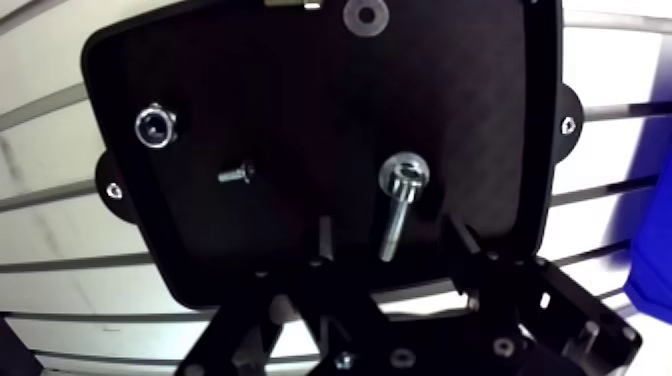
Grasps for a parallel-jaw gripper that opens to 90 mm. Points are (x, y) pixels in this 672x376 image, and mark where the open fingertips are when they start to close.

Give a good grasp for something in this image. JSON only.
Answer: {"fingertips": [[148, 81], [172, 159]]}

